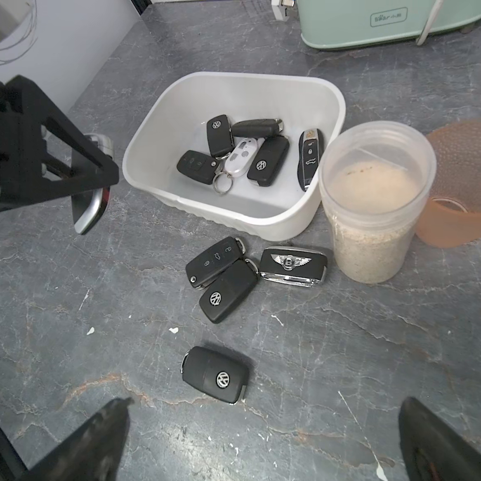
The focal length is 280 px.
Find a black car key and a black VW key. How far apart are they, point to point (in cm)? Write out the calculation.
Black car key: pixel (213, 373), depth ≈ 25.3 cm
Black VW key: pixel (270, 157), depth ≈ 33.0 cm
Gap across the image ≈ 21.4 cm
Depth gap = 33.0 − 25.3 = 7.7 cm
Total distance = √(gap across the image² + depth gap²) = √(21.4² + 7.7²) = 22.7 cm
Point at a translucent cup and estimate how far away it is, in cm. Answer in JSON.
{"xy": [378, 166], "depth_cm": 16.7}
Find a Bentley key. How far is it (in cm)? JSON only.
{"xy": [312, 140], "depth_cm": 31.7}
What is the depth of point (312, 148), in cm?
31.1
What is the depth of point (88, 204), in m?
0.23
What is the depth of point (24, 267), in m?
0.42
